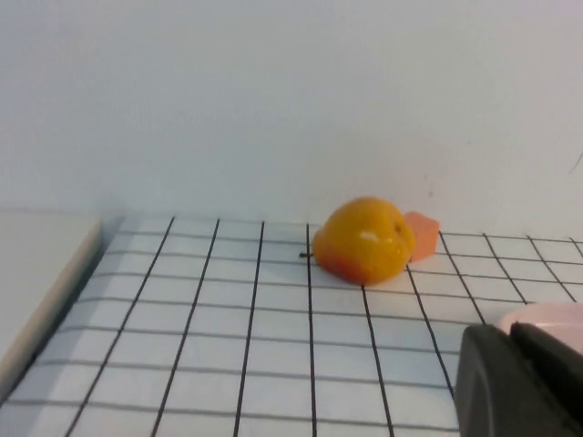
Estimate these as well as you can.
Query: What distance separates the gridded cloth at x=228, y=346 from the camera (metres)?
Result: 0.412
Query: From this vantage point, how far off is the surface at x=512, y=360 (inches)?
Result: 3.8
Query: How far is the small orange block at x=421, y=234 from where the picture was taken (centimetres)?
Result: 53.7
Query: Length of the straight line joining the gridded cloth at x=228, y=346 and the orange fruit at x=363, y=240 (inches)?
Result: 5.7
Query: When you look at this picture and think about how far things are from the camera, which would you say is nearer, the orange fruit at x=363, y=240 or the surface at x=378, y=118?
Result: orange fruit at x=363, y=240
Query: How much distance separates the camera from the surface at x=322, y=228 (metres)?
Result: 0.511
